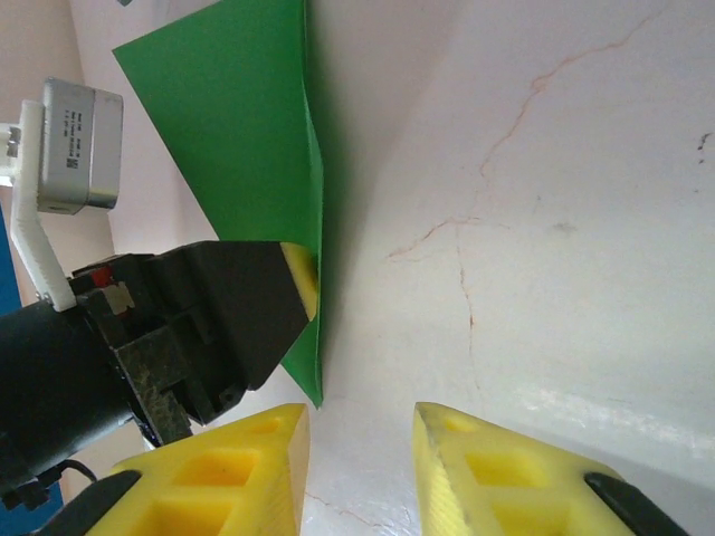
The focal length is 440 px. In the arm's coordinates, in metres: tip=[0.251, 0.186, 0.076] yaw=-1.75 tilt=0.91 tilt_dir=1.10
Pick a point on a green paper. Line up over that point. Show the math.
Green paper: at (217, 78)
Going straight down, the gripper lands at: (530, 346)
Offset right in the image ≈ -0.142 m
Offset up in the image ≈ 0.092 m
Image right, in the arm's axes = (cos(yaw), sin(yaw)) = (cos(-1.75), sin(-1.75)) = (-0.178, -0.984)
Image up, in the arm's axes = (-sin(yaw), cos(yaw)) = (0.984, -0.178)
Move = offset right × image right + offset up × image up = -0.142 × (-0.178, -0.984) + 0.092 × (0.984, -0.178) = (0.116, 0.123) m
New position = tip + move = (0.251, 0.186) + (0.116, 0.123) = (0.367, 0.309) m
Distance to move = √(0.116² + 0.123²) = 0.169 m
Lined up to begin with (within 0.02 m)? 0.169 ≥ 0.02, so no
